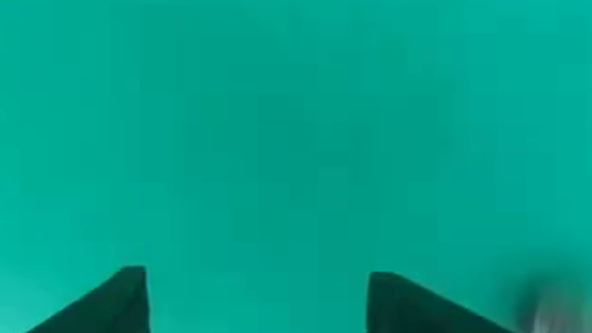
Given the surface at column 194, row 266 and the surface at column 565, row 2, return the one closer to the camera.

It looks like the surface at column 565, row 2 is nearer.

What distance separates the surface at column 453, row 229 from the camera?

Estimated at 191 mm.

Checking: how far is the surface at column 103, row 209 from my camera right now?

I'd say 198 mm.

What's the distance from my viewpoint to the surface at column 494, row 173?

Roughly 186 mm from the viewpoint.

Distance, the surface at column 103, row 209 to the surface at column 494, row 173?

My estimate is 123 mm.

